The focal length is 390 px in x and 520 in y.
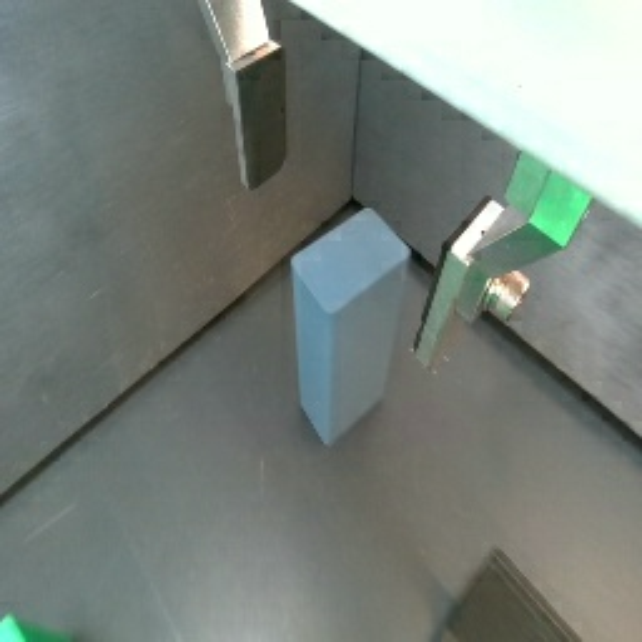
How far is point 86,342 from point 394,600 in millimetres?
217

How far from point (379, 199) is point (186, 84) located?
6.51 inches

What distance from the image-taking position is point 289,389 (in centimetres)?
26.9

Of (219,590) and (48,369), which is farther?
(48,369)

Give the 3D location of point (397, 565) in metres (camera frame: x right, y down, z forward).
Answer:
(0.046, 0.100, 0.216)

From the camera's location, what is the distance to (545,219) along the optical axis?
0.09 metres

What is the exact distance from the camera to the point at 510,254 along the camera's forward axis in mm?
100

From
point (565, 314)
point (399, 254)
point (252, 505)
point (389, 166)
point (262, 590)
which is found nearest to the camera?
point (399, 254)

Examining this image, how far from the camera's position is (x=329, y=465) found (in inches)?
9.59

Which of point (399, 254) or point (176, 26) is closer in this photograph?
point (399, 254)

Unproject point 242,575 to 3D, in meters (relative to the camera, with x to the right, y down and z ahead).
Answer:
(-0.039, 0.104, 0.214)

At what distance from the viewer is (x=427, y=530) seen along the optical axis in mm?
224

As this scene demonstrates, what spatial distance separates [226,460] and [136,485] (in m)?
0.06

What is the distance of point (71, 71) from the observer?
23.9 cm

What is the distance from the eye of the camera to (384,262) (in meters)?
0.18

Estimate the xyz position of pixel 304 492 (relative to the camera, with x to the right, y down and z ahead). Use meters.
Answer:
(-0.005, 0.076, 0.236)

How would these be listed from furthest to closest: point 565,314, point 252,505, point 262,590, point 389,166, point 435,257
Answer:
point 389,166
point 435,257
point 565,314
point 252,505
point 262,590

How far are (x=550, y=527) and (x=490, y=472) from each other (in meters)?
0.04

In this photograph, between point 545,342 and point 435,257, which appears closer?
point 545,342

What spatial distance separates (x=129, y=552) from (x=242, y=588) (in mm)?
67

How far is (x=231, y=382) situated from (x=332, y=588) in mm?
119

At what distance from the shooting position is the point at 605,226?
25.1 cm

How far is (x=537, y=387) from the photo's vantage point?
10.51 inches
